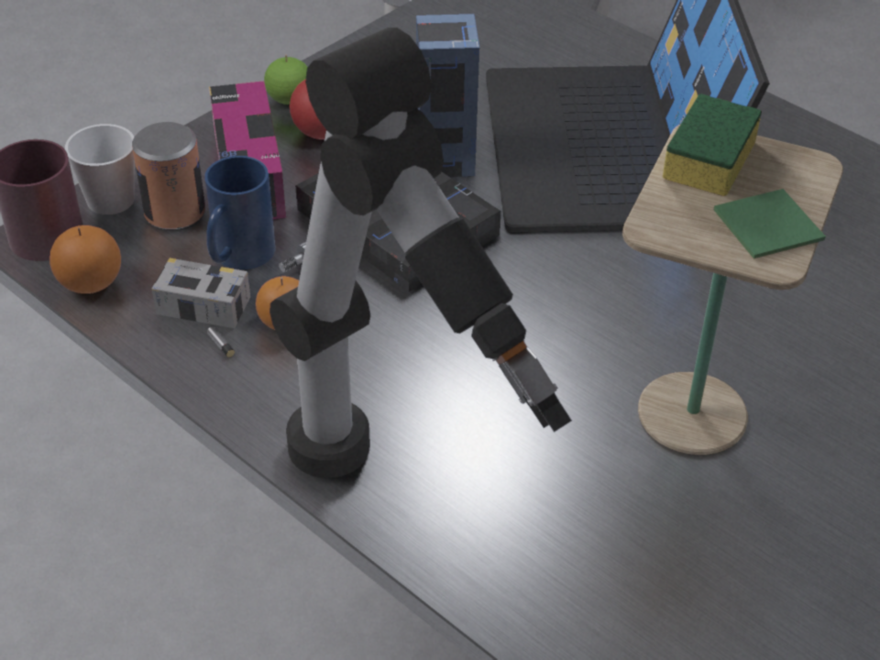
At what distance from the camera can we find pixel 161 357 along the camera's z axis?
151.7 centimetres

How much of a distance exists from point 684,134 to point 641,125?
553 mm

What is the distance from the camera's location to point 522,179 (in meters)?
1.729

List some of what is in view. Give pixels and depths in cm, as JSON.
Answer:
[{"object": "tile", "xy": [768, 223], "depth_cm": 122.8}, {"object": "laptop", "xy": [611, 119], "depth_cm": 181.9}]

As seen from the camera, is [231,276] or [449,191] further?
[449,191]

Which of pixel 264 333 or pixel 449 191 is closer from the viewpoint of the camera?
pixel 264 333

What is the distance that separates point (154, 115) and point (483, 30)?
1496 mm

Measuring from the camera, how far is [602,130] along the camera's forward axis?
1.802 metres

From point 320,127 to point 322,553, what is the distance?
0.894 m

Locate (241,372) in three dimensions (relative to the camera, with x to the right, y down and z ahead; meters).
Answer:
(-0.213, 0.046, 1.501)

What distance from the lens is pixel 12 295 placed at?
2.842 meters

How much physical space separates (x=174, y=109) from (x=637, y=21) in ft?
3.979

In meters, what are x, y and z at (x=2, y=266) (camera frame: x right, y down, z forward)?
(-0.508, -0.074, 1.620)

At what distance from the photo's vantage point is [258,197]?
5.116ft

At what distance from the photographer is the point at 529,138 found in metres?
1.789

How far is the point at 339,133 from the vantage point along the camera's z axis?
3.403ft

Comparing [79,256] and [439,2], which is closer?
[79,256]

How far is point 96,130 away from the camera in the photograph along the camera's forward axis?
1681 millimetres
